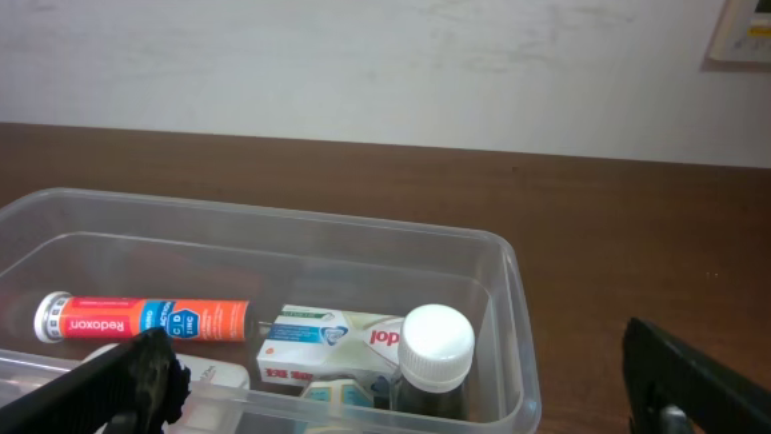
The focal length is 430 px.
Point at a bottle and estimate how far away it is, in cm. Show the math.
Position in the image: (439, 339)
Endpoints: (397, 356), (470, 364)
Apparent span = sqrt((470 - 397)**2 + (364 - 356)**2) = 73 px
Actual span ~ 3.0 cm
Distance from the camera = focal length * actual span / apparent span = 430 * 3.0 / 73 = 17.7 cm
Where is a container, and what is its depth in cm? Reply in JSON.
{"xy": [83, 242], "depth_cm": 31.1}
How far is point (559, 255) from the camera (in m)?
0.41
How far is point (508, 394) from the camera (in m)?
0.19
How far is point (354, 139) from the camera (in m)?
0.63
